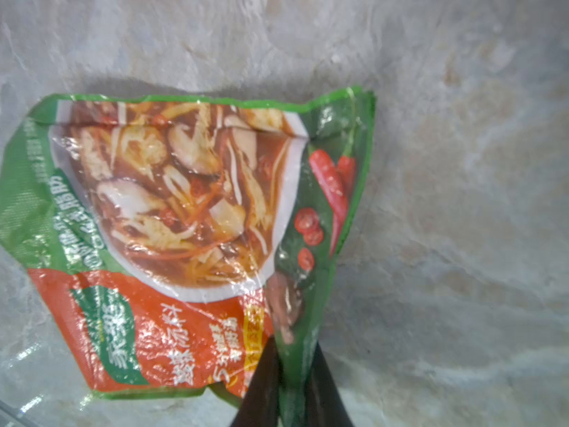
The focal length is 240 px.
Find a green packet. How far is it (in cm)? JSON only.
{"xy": [174, 209], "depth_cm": 8.6}
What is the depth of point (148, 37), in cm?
8.6
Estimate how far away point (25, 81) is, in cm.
10.4
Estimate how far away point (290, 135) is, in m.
0.074
